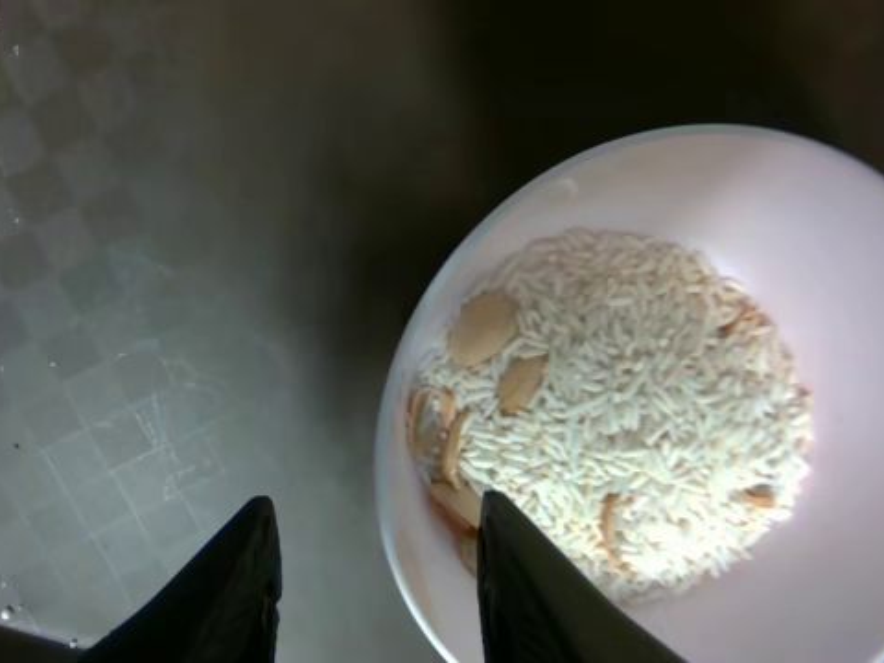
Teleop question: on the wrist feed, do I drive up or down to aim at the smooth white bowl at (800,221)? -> Up.
